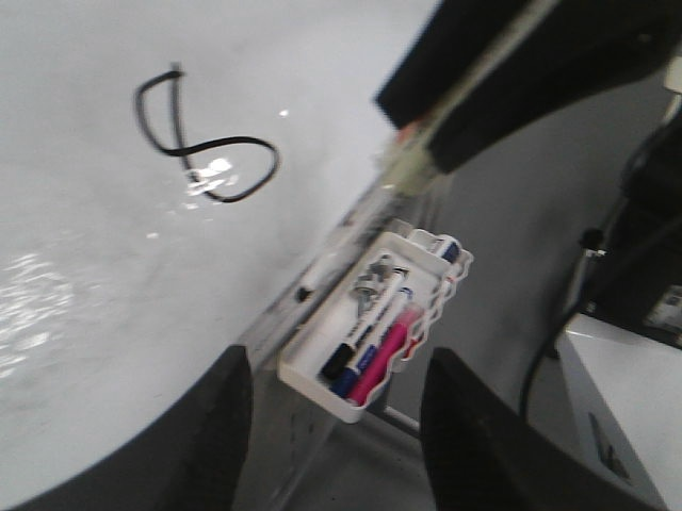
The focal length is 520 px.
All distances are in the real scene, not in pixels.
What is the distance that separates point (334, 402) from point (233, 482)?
1.136 feet

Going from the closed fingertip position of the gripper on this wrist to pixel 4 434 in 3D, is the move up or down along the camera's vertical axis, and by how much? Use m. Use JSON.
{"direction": "down", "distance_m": 0.042}

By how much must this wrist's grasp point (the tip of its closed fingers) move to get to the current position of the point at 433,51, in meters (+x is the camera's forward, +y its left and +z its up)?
(0.031, -0.026, 0.084)

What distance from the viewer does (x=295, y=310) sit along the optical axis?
301 millimetres

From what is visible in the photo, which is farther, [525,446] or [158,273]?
[158,273]

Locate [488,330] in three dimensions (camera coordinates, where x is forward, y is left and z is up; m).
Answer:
(1.396, -0.389, -0.255)

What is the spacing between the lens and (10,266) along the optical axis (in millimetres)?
209

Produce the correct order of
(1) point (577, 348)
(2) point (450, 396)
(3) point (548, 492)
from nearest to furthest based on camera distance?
(3) point (548, 492) < (2) point (450, 396) < (1) point (577, 348)

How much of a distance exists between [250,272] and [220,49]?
12.8 centimetres

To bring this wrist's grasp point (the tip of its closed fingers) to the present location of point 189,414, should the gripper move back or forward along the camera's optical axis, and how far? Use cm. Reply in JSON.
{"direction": "back", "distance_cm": 3.5}

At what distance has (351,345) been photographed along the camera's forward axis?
1.552ft

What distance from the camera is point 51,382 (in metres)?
0.212

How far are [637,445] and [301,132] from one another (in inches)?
12.80

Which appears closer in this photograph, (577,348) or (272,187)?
(272,187)

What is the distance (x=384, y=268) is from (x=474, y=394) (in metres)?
0.446

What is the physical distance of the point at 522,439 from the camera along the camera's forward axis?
0.078m

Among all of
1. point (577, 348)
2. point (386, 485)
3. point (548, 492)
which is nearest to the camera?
point (548, 492)

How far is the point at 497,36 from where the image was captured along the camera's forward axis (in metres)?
0.151

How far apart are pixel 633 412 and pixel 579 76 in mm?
336

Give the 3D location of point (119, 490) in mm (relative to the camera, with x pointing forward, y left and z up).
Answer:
(62, 26, -30)

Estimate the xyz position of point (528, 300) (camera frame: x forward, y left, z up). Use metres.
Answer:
(1.514, -0.534, -0.191)

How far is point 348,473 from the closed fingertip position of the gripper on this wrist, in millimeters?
1082

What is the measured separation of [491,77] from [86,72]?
192 millimetres

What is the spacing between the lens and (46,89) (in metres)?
0.231

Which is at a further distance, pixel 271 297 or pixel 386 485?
pixel 386 485

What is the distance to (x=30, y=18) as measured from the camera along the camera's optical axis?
23.1cm

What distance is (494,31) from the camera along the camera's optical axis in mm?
150
